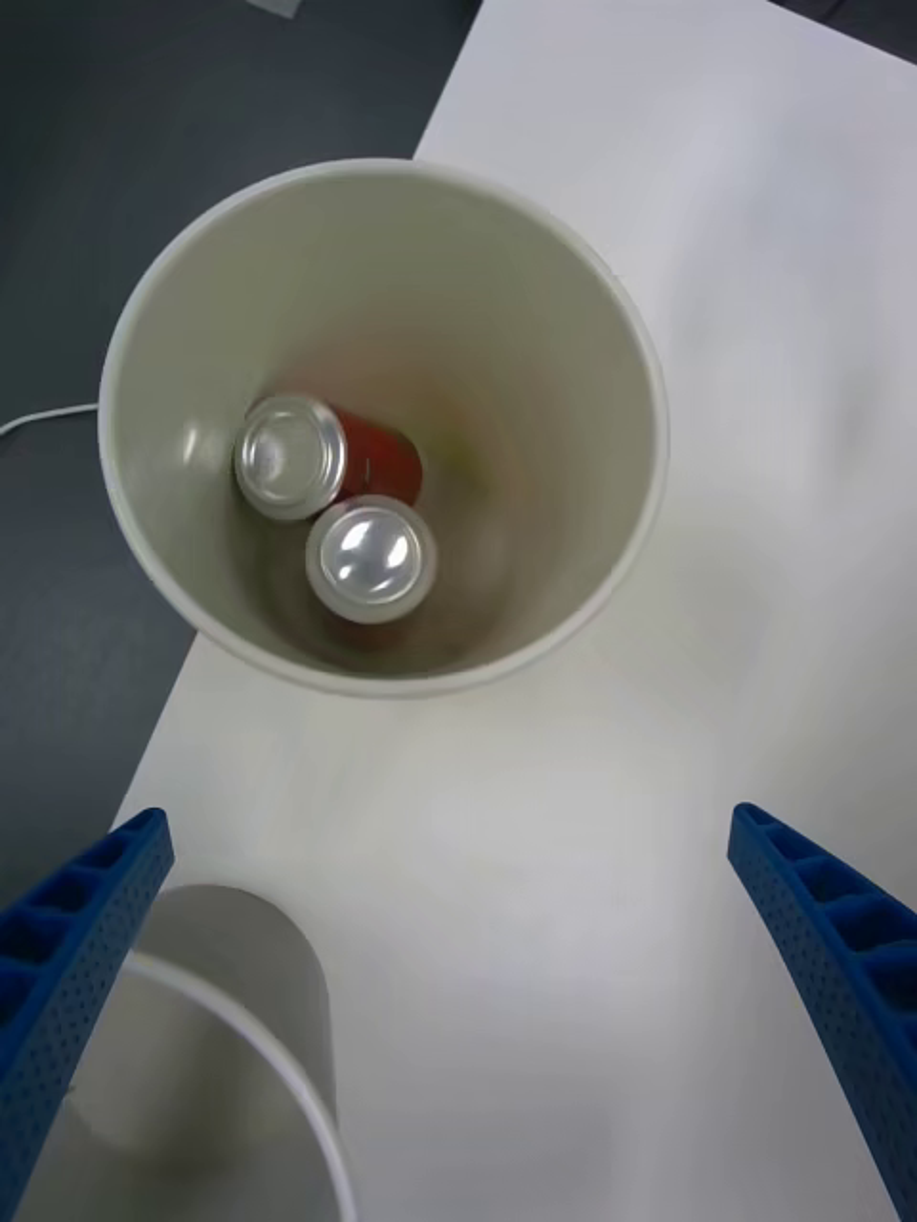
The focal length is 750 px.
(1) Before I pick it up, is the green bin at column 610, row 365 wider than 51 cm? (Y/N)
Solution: N
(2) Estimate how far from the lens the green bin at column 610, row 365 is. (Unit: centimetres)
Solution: 31 cm
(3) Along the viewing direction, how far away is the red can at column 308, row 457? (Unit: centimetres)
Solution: 37 cm
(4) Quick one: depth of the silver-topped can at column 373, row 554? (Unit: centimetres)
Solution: 36 cm
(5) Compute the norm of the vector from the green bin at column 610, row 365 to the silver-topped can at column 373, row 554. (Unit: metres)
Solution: 0.14 m
